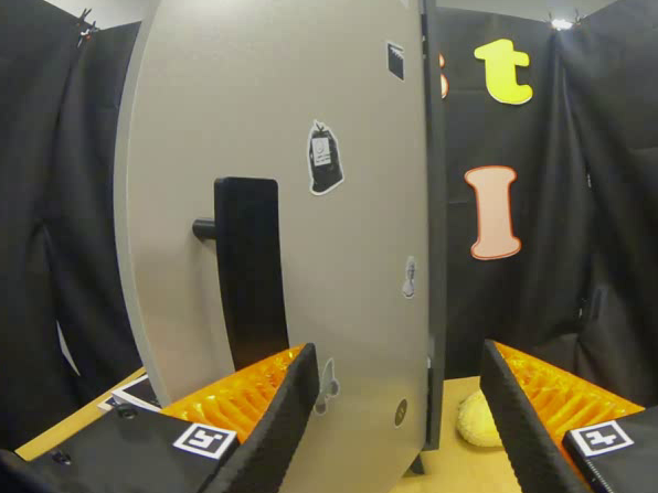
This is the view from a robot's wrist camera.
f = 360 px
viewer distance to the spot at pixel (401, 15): 29 centimeters
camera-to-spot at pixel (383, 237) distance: 28 centimeters
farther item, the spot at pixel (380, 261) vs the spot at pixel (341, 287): The spot at pixel (380, 261)
